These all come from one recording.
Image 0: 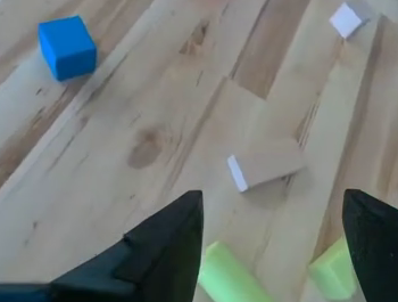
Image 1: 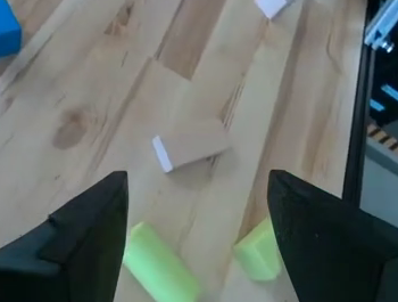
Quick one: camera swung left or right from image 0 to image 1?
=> right
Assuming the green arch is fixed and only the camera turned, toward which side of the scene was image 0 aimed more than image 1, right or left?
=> left
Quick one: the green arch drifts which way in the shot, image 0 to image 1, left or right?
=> left
